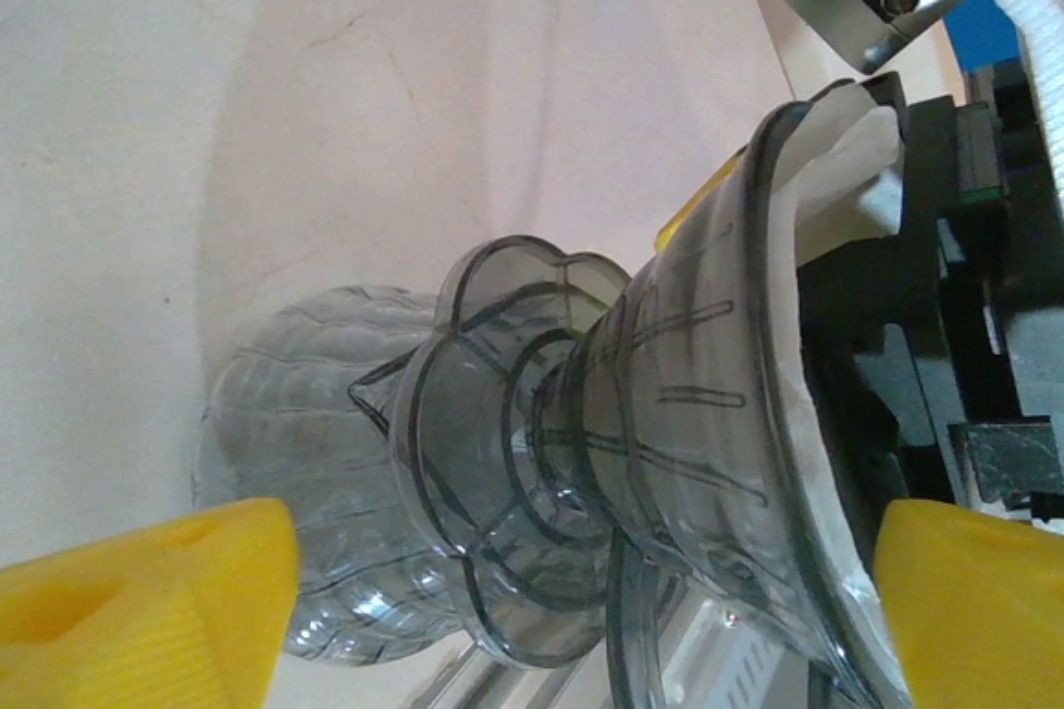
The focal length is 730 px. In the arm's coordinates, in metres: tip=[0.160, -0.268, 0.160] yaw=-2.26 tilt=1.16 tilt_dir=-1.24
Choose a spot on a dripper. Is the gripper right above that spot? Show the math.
Dripper: pixel (702, 377)
Where the gripper would land: (140, 573)
Offset right in the picture ≈ 0.005 m
Offset up in the picture ≈ 0.020 m
Picture right, in the arm's axes = (cos(yaw), sin(yaw)) = (cos(-2.26), sin(-2.26)) = (-0.636, -0.772)
Picture up, in the arm's axes = (-sin(yaw), cos(yaw)) = (0.772, -0.636)
Move = offset right · picture right + offset up · picture up = 0.005 · (-0.636, -0.772) + 0.020 · (0.772, -0.636) = (0.012, -0.017) m
New position = tip + move = (0.160, -0.268) + (0.012, -0.017) = (0.172, -0.285) m
Length of the move = √(0.012² + (-0.017)²) = 0.021 m
Lined up (within 0.02 m)? 0.021 ≥ 0.02, so no
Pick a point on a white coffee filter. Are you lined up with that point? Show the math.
White coffee filter: pixel (844, 151)
Where the gripper would land: (140, 573)
Offset right in the picture ≈ 0.028 m
Offset up in the picture ≈ 0.060 m
Picture right, in the arm's axes = (cos(yaw), sin(yaw)) = (cos(-2.26), sin(-2.26)) = (-0.636, -0.772)
Picture up, in the arm's axes = (-sin(yaw), cos(yaw)) = (0.772, -0.636)
Move = offset right · picture right + offset up · picture up = 0.028 · (-0.636, -0.772) + 0.060 · (0.772, -0.636) = (0.029, -0.060) m
New position = tip + move = (0.160, -0.268) + (0.029, -0.060) = (0.189, -0.328) m
Length of the move = √(0.029² + (-0.060)²) = 0.067 m
Lined up (within 0.02 m)? 0.067 ≥ 0.02, so no
